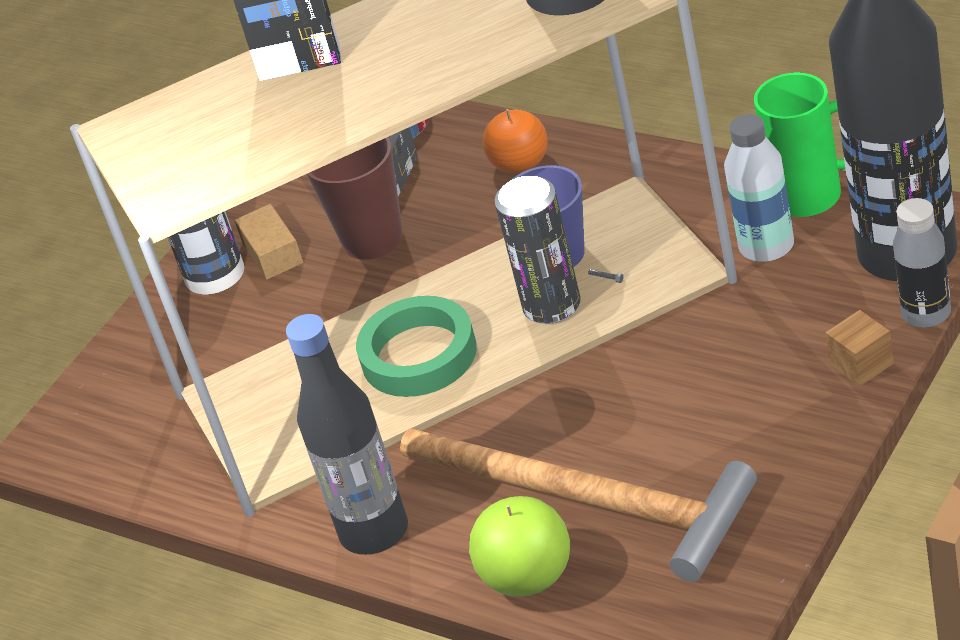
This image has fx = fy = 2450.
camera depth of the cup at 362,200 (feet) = 7.4
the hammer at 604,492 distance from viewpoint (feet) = 6.5
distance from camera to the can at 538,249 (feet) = 6.9
